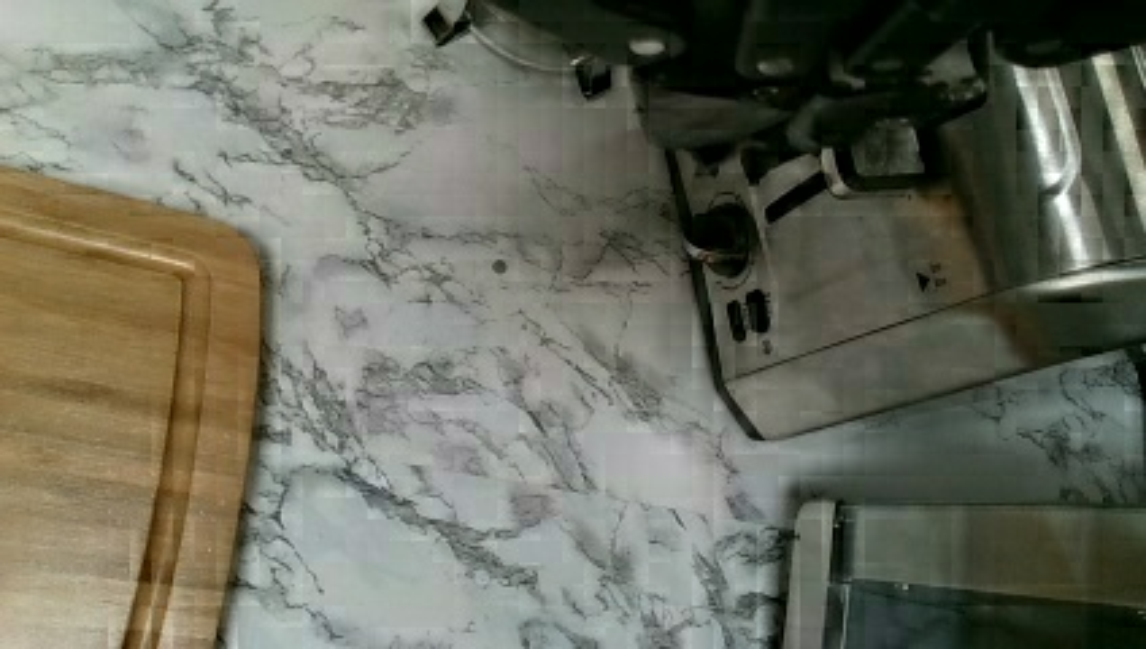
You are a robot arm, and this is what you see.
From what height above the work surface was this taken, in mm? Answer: 326 millimeters
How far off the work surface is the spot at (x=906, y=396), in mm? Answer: 113 millimeters
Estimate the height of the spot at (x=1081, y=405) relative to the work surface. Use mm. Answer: 0 millimeters
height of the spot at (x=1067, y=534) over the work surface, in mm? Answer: 134 millimeters
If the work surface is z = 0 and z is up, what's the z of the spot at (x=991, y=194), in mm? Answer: 164 millimeters
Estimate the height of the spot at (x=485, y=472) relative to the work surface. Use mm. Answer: 0 millimeters
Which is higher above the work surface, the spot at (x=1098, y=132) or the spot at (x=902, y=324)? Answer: the spot at (x=1098, y=132)
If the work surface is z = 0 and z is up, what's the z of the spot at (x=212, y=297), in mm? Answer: 19 millimeters
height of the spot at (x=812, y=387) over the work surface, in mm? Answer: 76 millimeters
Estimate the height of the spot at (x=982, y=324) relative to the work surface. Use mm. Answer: 151 millimeters
